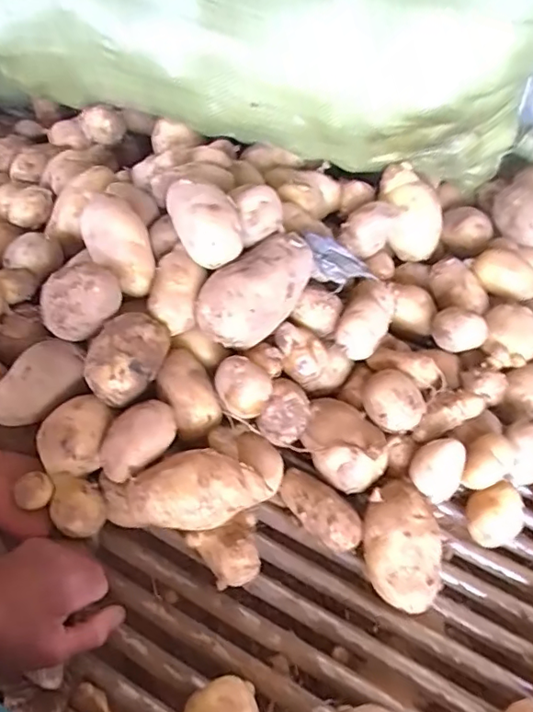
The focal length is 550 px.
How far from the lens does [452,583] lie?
48.9 cm

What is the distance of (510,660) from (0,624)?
1.326 ft

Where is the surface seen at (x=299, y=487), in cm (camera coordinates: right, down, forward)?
(3.0, 11.9, 49.9)

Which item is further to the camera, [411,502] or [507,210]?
[507,210]

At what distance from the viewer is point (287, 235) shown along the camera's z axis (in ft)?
1.72

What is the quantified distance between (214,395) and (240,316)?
0.244 ft

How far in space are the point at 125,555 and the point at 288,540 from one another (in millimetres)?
150

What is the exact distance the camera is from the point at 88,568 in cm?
42.2

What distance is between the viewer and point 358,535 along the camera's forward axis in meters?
0.48

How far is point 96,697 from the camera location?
1.362 ft

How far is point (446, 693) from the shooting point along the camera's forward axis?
0.44 meters

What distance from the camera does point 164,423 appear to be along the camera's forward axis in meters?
0.46

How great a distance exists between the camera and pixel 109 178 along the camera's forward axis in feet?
1.92

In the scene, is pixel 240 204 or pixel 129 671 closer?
pixel 129 671

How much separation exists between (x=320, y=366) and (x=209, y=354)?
109 millimetres

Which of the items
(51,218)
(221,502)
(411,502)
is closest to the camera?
(221,502)

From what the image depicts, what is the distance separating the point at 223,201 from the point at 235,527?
0.29m

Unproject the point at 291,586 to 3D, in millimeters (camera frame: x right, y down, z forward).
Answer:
(23, 206, 490)

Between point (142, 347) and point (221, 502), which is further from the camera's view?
point (142, 347)

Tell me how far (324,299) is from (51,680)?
1.307 feet

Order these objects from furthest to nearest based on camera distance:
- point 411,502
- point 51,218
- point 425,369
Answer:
point 51,218 > point 425,369 > point 411,502

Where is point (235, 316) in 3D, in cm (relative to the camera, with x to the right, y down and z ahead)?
(-2.7, -3.4, 48.1)

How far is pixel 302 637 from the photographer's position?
18.22 inches
